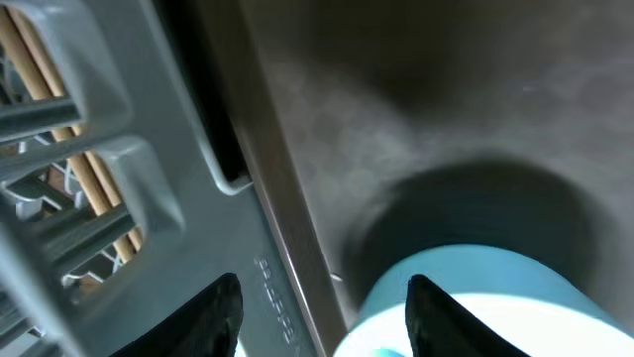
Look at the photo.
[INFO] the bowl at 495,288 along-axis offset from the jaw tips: 0.6 centimetres.
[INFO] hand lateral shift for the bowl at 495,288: Right by 5.7 centimetres.
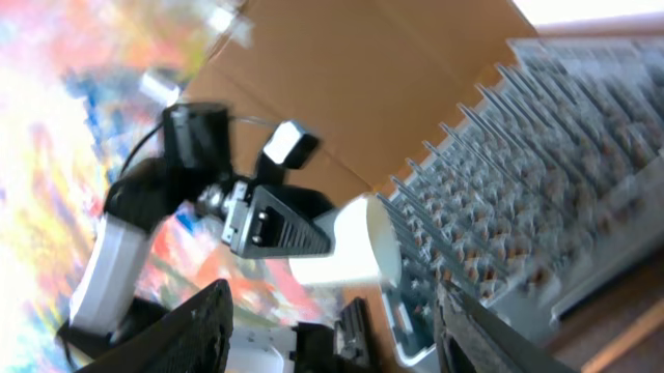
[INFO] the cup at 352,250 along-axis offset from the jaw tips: 15.6 centimetres.
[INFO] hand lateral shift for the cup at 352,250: Right by 1.8 centimetres.
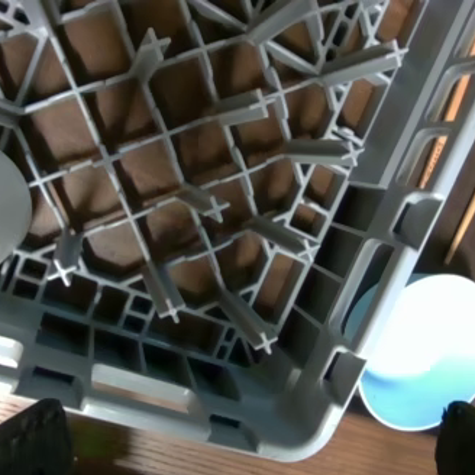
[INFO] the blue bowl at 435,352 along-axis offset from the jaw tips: 23.8 centimetres.
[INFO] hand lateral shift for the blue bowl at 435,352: Right by 15.2 centimetres.
